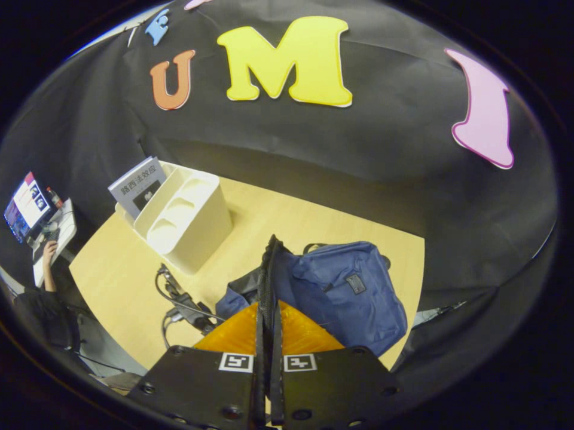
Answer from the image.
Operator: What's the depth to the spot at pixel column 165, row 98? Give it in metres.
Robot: 0.53 metres
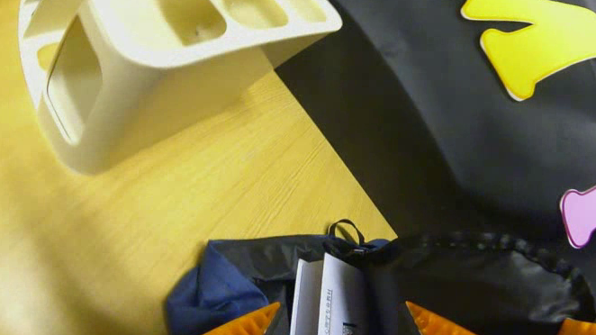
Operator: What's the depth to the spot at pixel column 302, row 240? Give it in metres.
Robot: 0.30 metres
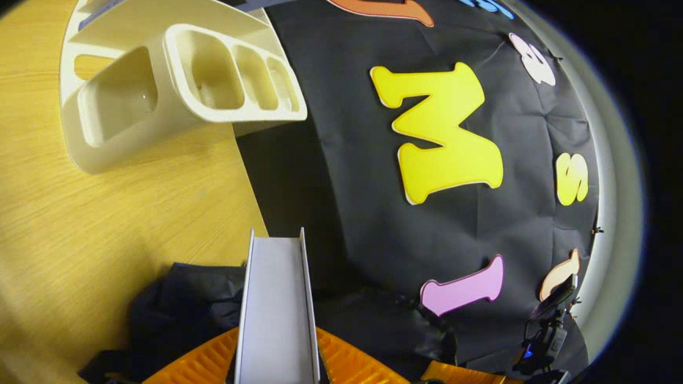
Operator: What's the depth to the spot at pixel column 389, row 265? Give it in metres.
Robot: 0.57 metres
